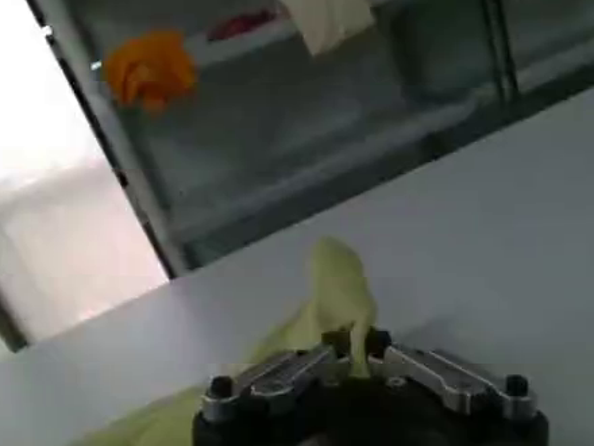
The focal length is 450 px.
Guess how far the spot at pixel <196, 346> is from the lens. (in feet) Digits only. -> 1.3
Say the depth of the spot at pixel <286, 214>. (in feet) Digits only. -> 5.0
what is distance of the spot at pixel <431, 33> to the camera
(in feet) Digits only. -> 4.7
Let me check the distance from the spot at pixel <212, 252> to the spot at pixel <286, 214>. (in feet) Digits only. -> 0.9
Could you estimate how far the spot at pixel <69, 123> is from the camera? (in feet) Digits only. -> 5.0
